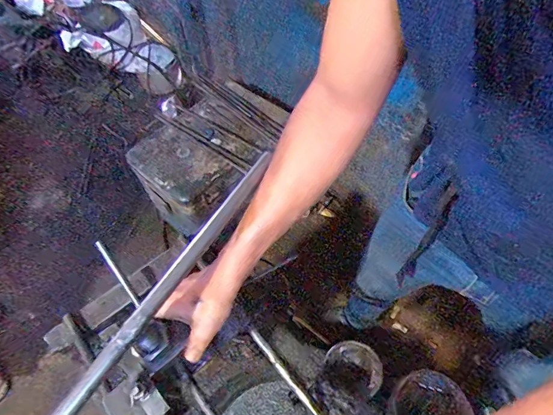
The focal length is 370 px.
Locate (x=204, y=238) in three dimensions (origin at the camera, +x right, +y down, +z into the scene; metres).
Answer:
(-0.079, 0.034, 0.410)

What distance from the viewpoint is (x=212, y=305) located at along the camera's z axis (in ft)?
1.377

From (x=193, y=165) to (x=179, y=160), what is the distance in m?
0.053

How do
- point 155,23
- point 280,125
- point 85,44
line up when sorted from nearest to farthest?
point 280,125
point 85,44
point 155,23

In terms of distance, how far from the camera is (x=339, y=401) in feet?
1.845

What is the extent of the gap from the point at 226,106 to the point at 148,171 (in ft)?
1.180

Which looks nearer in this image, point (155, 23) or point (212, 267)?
point (212, 267)

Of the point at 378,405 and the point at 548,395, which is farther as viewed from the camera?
the point at 378,405

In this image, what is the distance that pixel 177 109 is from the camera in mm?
1514

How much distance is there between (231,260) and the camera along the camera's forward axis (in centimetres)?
42.6

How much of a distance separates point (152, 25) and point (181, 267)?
212.5 cm

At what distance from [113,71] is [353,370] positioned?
188.1 cm

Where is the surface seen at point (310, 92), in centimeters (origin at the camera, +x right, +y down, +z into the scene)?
(3.6, -12.3, 39.9)

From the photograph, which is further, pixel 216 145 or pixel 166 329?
pixel 216 145

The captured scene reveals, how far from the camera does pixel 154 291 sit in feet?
1.238

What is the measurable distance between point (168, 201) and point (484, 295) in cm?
99.9

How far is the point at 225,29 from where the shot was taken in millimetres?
1414

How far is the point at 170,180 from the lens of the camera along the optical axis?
113.1 centimetres

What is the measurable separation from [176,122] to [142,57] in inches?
34.40

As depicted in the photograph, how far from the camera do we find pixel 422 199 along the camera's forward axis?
507 millimetres

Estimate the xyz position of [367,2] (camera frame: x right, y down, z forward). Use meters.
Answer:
(0.074, -0.167, 0.304)

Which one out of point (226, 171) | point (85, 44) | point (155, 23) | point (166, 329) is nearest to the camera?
point (166, 329)

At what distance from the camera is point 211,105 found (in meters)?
1.294
